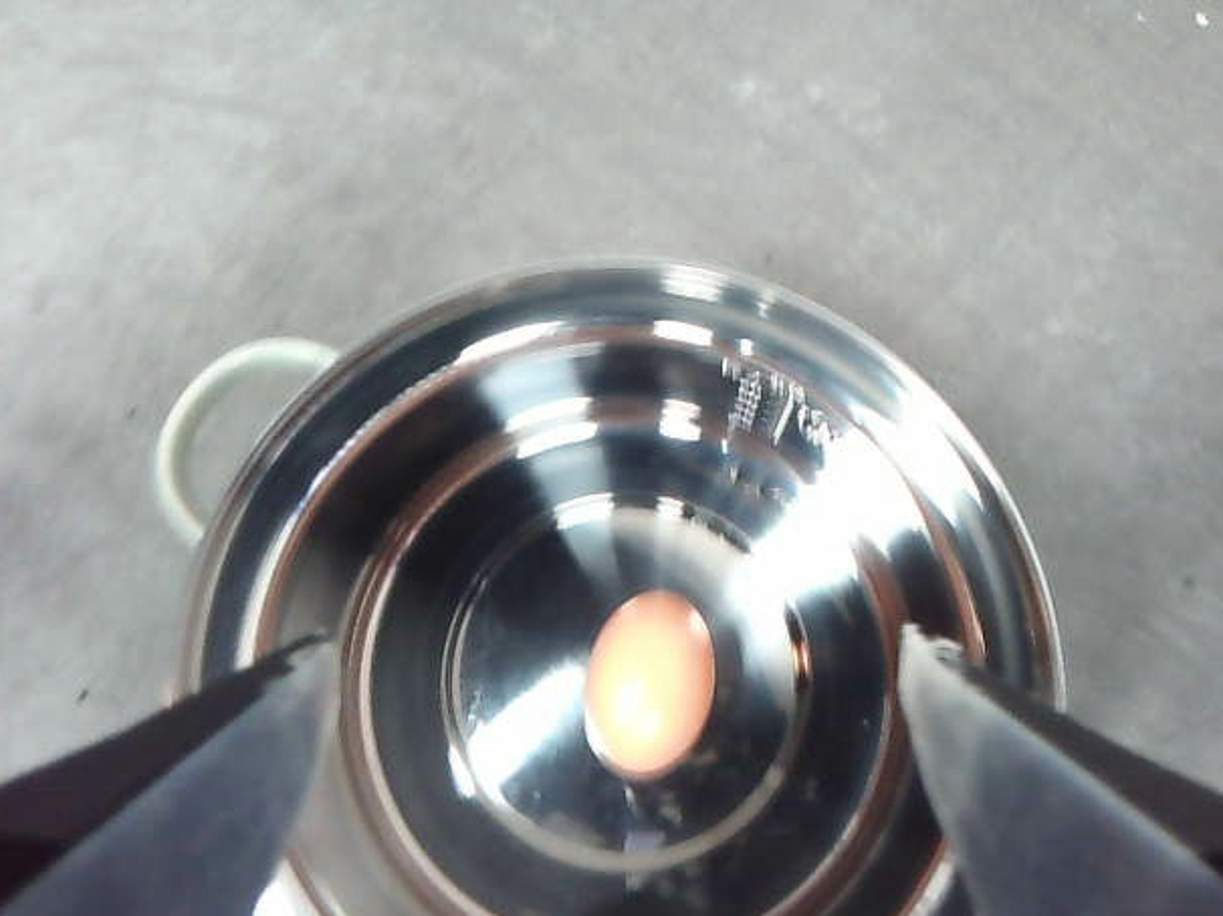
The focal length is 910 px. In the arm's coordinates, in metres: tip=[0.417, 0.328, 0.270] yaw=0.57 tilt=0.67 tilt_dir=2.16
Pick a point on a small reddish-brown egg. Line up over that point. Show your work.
Small reddish-brown egg: pixel (650, 682)
Where the gripper would land: (641, 717)
Error right in the image ≈ 0.003 m
Error up in the image ≈ 0.012 m
Image right, in the arm's axes = (cos(yaw), sin(yaw)) = (cos(0.57), sin(0.57)) = (0.842, 0.540)
Image up, in the arm's axes = (-sin(yaw), cos(yaw)) = (-0.540, 0.842)
Move = error right · image right + error up · image up = 0.003 · (0.842, 0.540) + 0.012 · (-0.540, 0.842) = (-0.004, 0.012) m
Goal = tip + move = (0.417, 0.328) + (-0.004, 0.012) = (0.413, 0.340) m
Distance to move = √((-0.004)² + 0.012²) = 0.013 m
Lined up before moving (within 0.02 m)? 0.013 < 0.02, so yes
